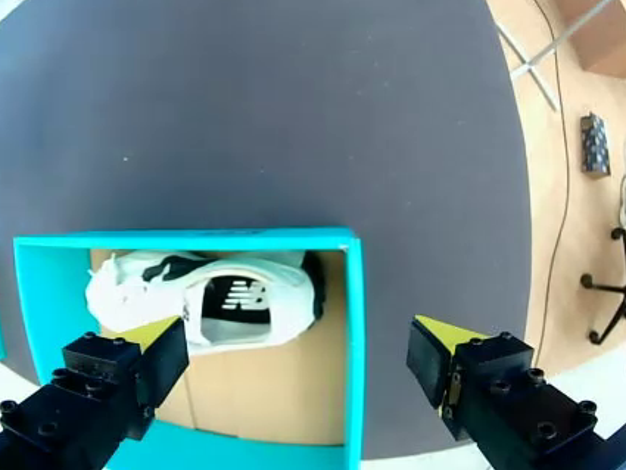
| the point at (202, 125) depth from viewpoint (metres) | 0.346 |
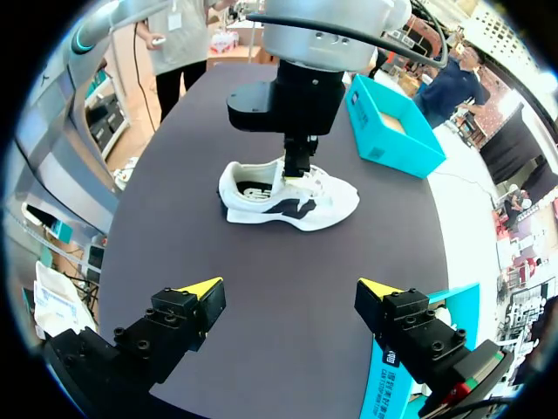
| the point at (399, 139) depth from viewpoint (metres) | 0.414 |
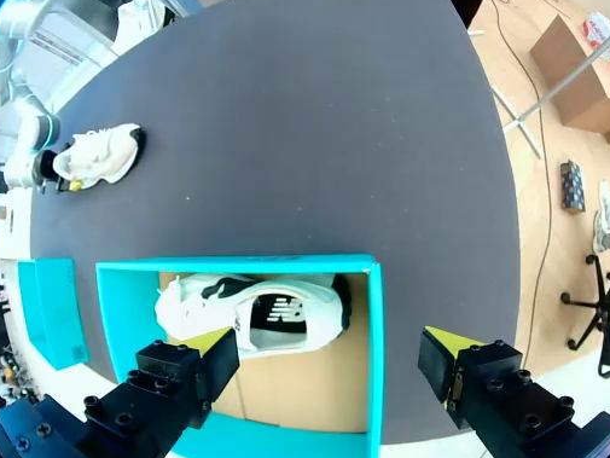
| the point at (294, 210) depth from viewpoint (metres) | 0.357 |
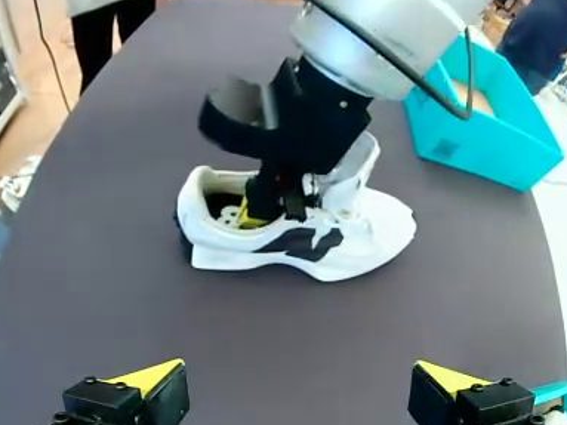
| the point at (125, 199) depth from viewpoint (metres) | 0.393 |
